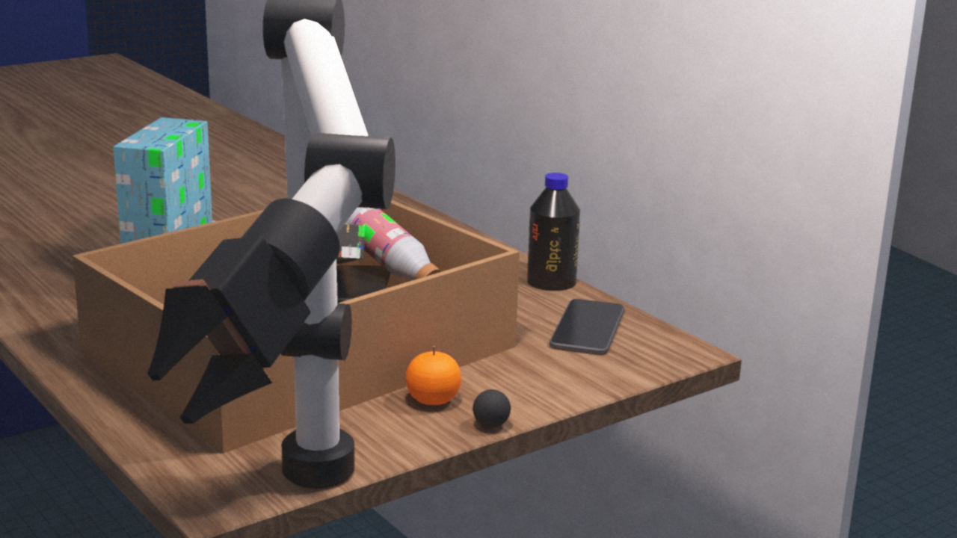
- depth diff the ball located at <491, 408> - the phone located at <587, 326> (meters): -0.25
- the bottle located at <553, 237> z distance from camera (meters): 1.74
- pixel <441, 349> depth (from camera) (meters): 1.52
